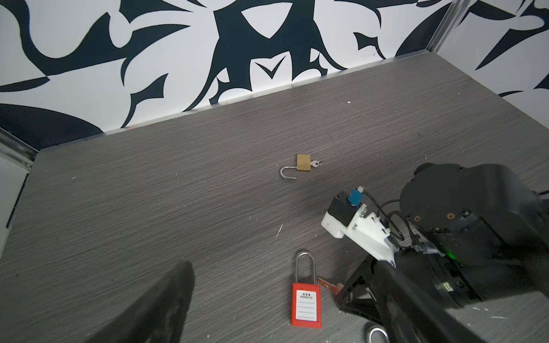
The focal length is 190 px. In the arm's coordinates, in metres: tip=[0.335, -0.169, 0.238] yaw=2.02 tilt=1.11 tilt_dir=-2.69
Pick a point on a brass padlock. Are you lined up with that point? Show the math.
Brass padlock: at (303, 162)
Going straight down, the gripper lands at: (281, 304)
Offset right in the image: about 0.048 m
Offset up in the image: about 0.223 m
Image right, in the arm's axes = (cos(yaw), sin(yaw)) = (cos(2.02), sin(2.02)) = (-0.434, 0.901)
Image up, in the arm's axes = (-sin(yaw), cos(yaw)) = (-0.901, -0.434)
Move = offset right * image right + offset up * image up = 0.048 * (-0.434, 0.901) + 0.223 * (-0.901, -0.434) = (-0.222, -0.054) m
Goal = tip + move = (0.335, -0.169) + (-0.222, -0.054) = (0.113, -0.223) m
Distance to move = sqrt((-0.222)^2 + (-0.054)^2) = 0.228 m
Lined up (within 0.02 m)? 0.228 >= 0.02, so no
